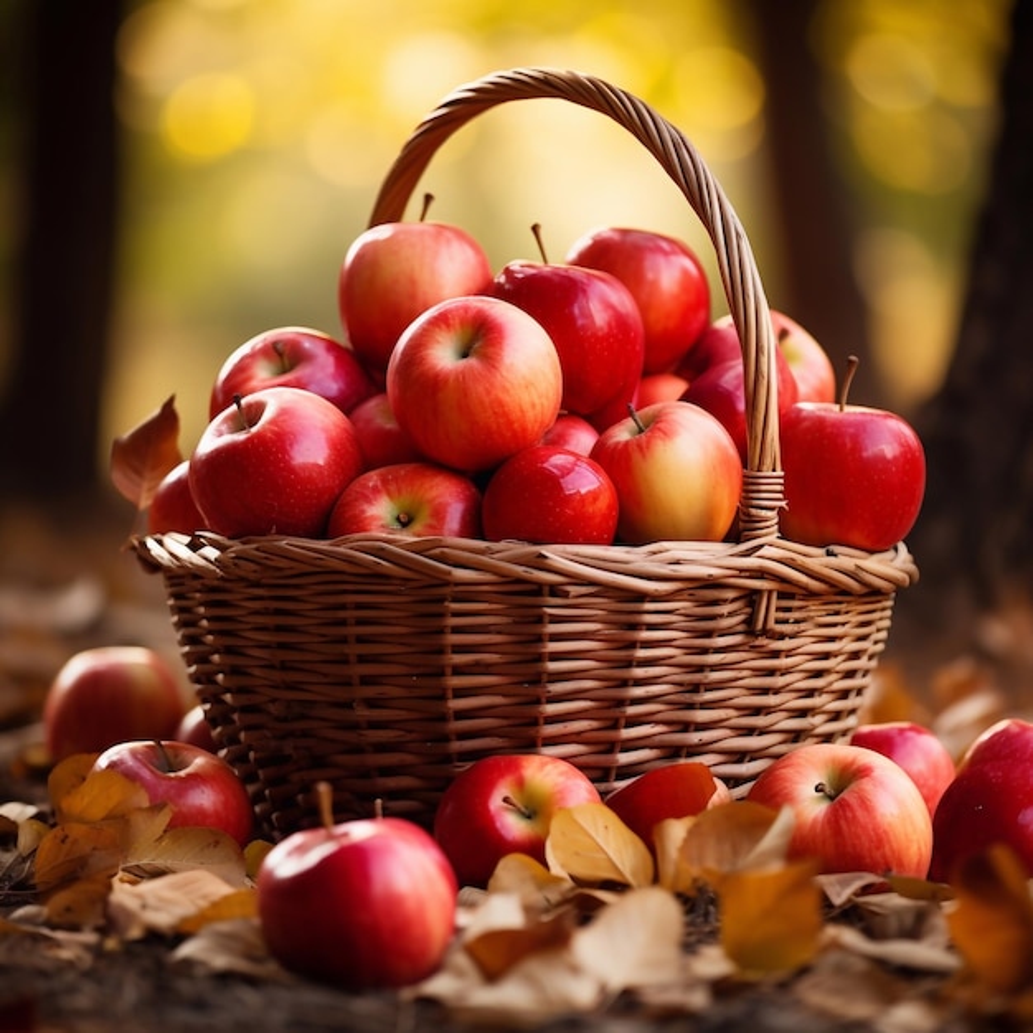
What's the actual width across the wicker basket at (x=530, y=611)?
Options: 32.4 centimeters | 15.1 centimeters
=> 32.4 centimeters
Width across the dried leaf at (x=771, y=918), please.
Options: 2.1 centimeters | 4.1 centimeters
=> 4.1 centimeters
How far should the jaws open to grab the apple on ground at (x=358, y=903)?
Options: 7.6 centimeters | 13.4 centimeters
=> 7.6 centimeters
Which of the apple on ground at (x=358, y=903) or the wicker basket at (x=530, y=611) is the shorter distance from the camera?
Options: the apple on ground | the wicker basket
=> the apple on ground
